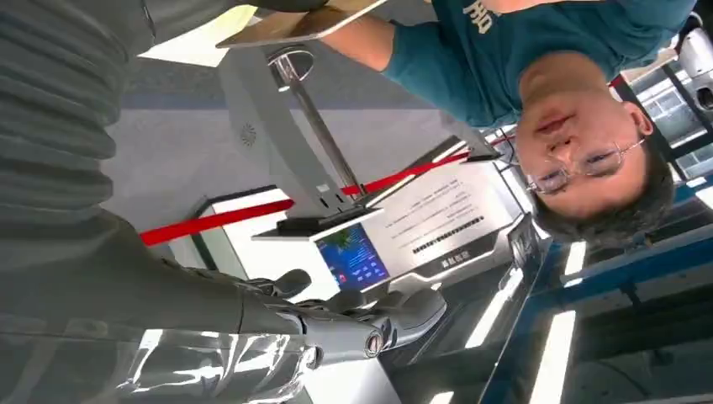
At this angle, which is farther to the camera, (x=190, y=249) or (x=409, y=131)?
(x=409, y=131)

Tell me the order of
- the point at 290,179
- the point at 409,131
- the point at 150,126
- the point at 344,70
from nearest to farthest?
the point at 290,179
the point at 150,126
the point at 344,70
the point at 409,131

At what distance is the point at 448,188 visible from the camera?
21.760 feet

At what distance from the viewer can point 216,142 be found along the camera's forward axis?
2.517m

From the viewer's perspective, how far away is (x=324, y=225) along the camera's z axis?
4.281ft

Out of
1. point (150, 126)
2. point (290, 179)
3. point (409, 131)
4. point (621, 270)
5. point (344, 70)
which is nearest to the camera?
point (290, 179)

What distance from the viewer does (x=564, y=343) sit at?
2780 mm

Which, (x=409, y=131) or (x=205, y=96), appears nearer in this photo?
(x=205, y=96)

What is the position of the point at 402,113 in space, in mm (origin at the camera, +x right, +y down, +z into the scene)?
(495, -1010, 4004)

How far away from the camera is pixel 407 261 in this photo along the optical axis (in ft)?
23.323

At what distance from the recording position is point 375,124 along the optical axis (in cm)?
391.5

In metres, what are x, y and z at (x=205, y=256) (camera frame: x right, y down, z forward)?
(-1.504, 0.508, 3.590)

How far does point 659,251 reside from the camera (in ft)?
10.626

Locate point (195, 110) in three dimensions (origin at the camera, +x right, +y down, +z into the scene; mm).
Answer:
(-923, -538, 2062)

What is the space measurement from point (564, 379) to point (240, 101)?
262.3 cm

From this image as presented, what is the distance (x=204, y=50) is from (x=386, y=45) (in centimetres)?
29.8

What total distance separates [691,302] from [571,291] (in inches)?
37.71

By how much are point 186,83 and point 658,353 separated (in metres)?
3.541

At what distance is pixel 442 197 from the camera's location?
6.686 meters

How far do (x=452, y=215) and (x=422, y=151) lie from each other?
135.7 cm

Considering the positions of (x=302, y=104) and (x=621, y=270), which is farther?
(x=621, y=270)

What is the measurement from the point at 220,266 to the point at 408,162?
154.35 inches

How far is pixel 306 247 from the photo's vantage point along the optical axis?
11.863ft
